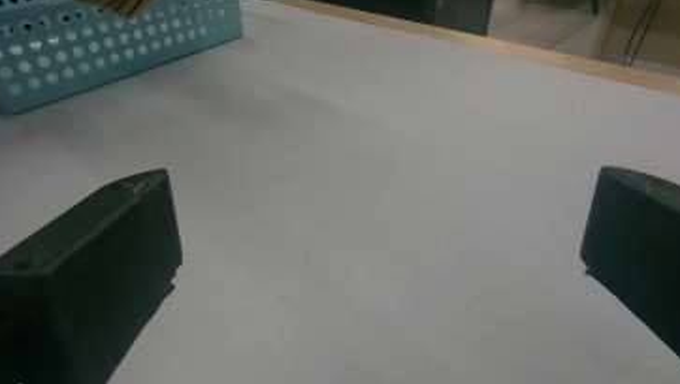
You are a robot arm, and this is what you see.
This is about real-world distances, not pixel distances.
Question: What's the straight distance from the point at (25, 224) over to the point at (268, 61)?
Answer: I'd say 11.0 inches.

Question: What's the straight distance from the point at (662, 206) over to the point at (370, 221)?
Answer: I'd say 7.2 inches.

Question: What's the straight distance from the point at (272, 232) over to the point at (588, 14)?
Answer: I'd say 131.4 inches.

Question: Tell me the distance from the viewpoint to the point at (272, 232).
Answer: I'd say 9.4 inches.

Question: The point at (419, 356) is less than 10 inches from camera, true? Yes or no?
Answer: Yes

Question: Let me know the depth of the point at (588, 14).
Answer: Looks like 109.2 inches.

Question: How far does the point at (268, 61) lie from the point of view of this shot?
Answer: About 17.7 inches from the camera.

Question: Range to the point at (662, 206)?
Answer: I'd estimate 2.5 inches.

